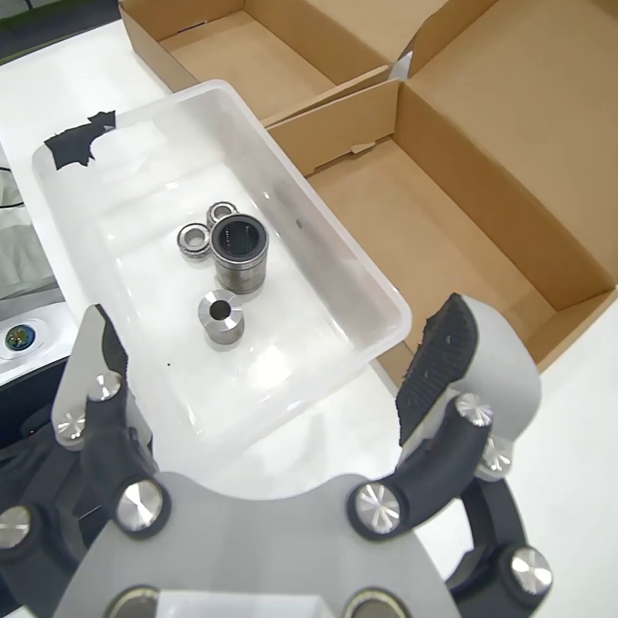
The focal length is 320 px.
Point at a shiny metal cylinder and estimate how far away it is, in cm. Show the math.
Pixel: (238, 238)
Opposite edges: (239, 214), (239, 293)
Size in the image = 293 - 214 = 79 px
True size ≈ 7.5 cm
Distance from the camera = focal length × true size / size in the image = 320 × 7.5 / 79 = 30.4 cm
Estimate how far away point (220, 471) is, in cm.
26.4
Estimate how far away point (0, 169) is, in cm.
56.2
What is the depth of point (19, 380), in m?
0.509
